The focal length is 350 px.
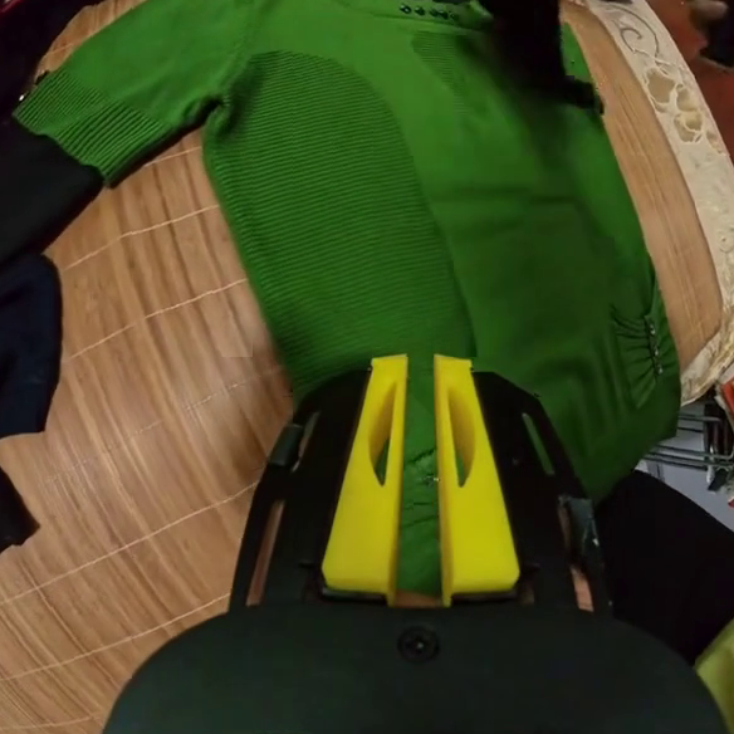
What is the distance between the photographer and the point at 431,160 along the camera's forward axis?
0.277 meters

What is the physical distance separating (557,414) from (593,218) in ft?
0.797

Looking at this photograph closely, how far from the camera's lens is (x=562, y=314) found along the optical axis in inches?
12.49

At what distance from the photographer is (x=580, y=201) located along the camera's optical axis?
335 millimetres

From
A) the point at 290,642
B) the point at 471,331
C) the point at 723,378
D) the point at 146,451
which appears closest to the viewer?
the point at 290,642

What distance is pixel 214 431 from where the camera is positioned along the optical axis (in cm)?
22.6

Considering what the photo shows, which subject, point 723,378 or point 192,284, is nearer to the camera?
point 192,284

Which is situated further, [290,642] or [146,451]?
[146,451]

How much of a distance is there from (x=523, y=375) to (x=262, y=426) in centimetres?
22.4

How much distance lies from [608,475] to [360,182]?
15.62 inches

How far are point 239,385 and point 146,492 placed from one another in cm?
10.0

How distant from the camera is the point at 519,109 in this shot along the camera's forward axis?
0.311 metres

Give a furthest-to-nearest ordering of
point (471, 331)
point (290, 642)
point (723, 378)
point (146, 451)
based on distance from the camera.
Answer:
point (723, 378), point (471, 331), point (146, 451), point (290, 642)

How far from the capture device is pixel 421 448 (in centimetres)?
26.2

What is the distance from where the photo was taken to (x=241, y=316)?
0.234 meters

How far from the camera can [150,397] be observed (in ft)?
0.702

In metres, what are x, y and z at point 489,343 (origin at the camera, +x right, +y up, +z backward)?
(0.104, 0.020, -0.288)

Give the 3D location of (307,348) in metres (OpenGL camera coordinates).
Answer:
(-0.041, 0.013, -0.242)

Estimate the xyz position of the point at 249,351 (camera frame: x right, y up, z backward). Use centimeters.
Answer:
(-8.0, 1.1, -23.5)

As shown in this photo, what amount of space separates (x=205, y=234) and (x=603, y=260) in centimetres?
40.8

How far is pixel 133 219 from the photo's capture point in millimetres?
210

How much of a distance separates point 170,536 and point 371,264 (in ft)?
0.801

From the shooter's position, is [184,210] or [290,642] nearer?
[290,642]
